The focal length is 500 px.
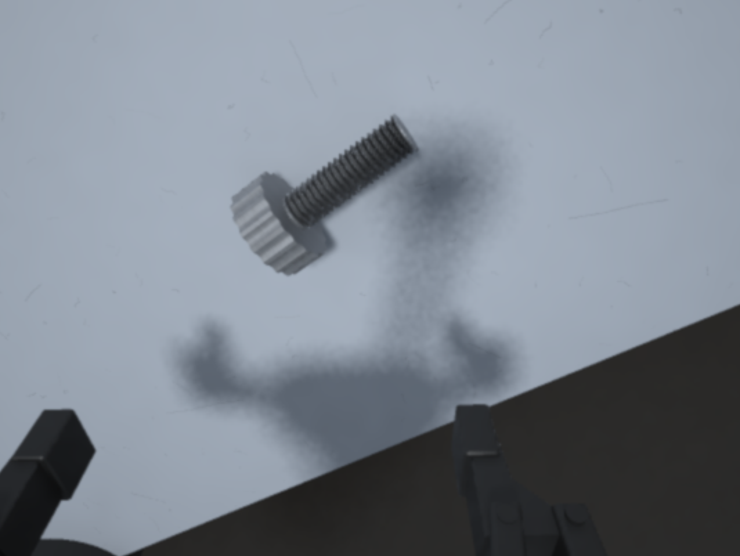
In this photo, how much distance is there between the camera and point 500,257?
0.23 meters

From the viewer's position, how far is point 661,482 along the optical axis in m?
0.53

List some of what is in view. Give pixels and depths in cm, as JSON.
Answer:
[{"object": "bolt", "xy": [293, 215], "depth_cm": 18.7}]

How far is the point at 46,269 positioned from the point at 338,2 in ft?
0.55

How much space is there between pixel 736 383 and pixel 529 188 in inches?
20.53

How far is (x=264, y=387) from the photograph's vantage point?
0.27 meters

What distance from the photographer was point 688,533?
1.601ft

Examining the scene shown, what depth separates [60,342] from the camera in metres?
0.25

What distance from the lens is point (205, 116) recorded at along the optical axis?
191 mm

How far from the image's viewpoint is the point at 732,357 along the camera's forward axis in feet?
1.95

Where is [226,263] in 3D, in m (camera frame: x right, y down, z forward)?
(-0.065, -0.007, 0.226)

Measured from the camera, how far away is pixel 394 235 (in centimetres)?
22.3

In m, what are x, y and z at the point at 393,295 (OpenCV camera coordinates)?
(0.011, 0.008, 0.240)

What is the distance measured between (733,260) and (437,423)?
17.1 centimetres
